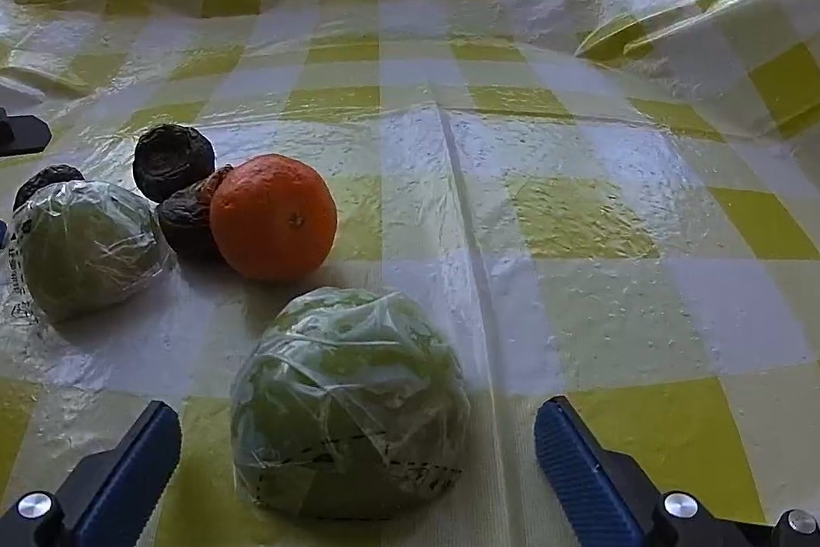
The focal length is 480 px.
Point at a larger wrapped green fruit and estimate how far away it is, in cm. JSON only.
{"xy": [349, 425], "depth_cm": 9.4}
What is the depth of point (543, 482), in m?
0.108
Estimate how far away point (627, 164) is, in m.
0.212
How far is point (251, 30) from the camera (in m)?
0.389
